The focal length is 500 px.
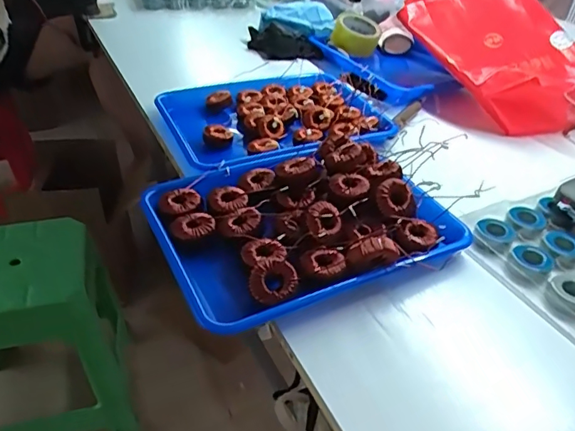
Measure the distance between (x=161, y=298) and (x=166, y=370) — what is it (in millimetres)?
280

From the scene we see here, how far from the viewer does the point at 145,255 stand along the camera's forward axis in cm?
146.2

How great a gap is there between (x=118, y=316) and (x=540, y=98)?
1175 mm

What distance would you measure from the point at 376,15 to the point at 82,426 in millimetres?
1100

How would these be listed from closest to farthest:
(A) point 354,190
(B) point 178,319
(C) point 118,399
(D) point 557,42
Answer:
(A) point 354,190
(D) point 557,42
(C) point 118,399
(B) point 178,319

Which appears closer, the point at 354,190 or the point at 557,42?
the point at 354,190

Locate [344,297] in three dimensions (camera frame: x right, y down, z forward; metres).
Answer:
(0.058, 0.084, 0.513)

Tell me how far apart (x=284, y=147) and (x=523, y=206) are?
327mm

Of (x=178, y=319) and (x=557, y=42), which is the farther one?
(x=178, y=319)

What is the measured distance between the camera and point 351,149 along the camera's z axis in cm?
62.5

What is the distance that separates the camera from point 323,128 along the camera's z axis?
77.9 cm

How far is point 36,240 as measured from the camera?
1002 mm

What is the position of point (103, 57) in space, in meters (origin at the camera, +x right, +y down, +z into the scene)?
(-0.516, -0.442, 1.401)

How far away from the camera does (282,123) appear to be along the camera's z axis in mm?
765

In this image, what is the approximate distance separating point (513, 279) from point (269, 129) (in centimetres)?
39.5

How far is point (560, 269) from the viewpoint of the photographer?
0.556 m

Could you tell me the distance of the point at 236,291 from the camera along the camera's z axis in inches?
20.84

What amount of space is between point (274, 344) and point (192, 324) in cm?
28.8

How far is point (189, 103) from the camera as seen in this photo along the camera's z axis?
89.1 centimetres

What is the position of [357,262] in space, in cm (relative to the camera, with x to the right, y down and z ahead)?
(7.3, 4.9, 52.3)

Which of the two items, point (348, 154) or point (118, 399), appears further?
point (118, 399)

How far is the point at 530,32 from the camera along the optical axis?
92.3cm

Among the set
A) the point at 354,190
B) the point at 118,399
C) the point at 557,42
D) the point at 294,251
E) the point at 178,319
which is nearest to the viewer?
the point at 294,251
